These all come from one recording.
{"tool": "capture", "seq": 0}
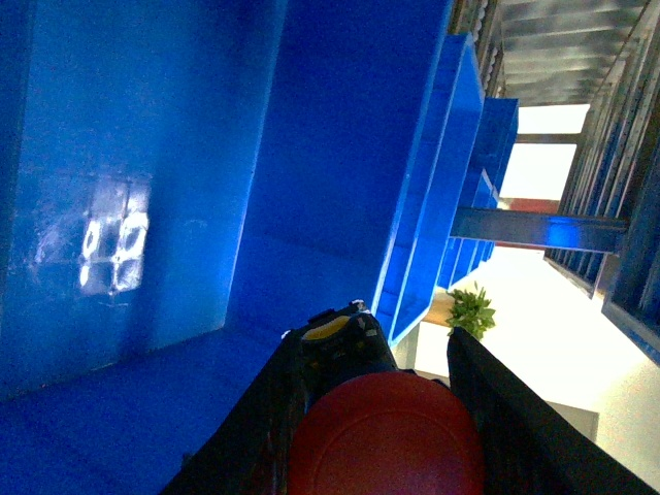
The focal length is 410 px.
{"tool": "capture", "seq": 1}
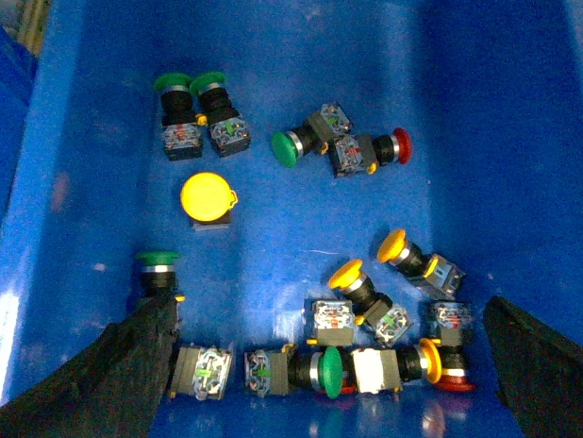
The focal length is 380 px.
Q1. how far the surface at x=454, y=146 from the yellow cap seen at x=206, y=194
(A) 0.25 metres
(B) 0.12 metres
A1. A

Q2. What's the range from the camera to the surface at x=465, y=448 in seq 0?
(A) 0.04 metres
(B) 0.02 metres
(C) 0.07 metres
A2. C

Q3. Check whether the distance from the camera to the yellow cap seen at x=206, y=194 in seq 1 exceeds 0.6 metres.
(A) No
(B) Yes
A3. A

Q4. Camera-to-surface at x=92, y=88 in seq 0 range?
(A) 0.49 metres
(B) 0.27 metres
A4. B

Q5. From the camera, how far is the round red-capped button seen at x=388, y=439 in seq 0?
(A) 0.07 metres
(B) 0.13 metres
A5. A

